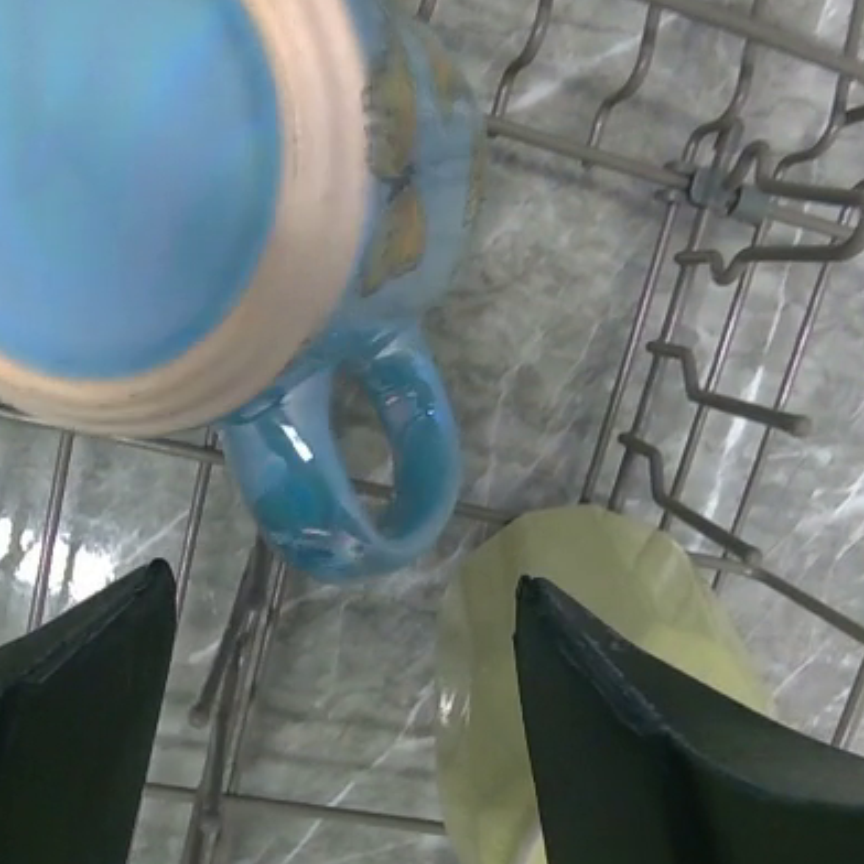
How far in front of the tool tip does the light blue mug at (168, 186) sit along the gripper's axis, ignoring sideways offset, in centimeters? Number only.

2.0

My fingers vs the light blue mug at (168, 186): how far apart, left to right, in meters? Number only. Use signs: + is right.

-0.022

